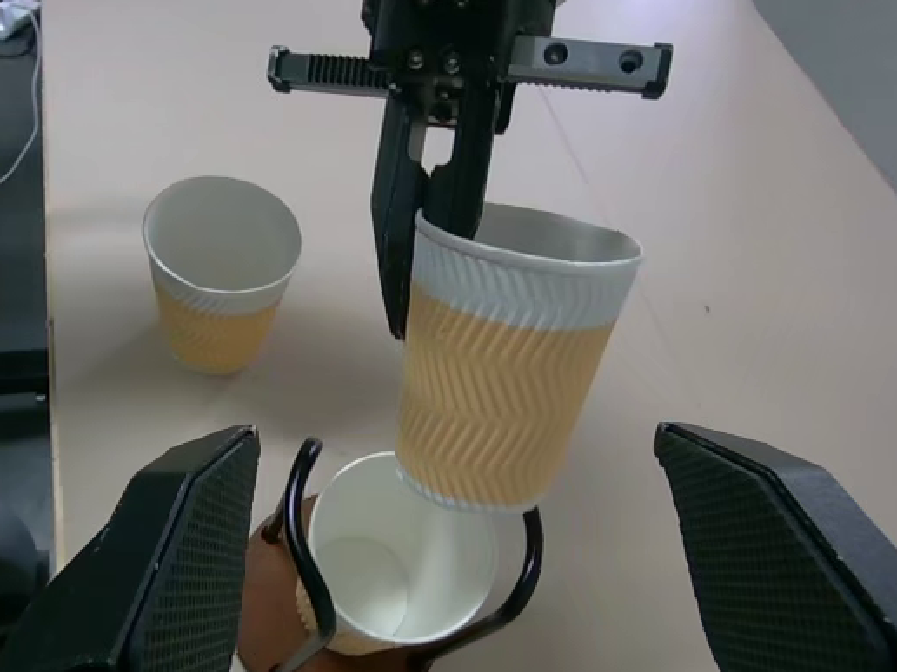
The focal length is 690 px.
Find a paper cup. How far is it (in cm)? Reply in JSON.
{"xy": [506, 365], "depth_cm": 19.7}
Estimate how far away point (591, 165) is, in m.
0.565
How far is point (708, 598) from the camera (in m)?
0.090
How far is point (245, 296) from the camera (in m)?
0.305
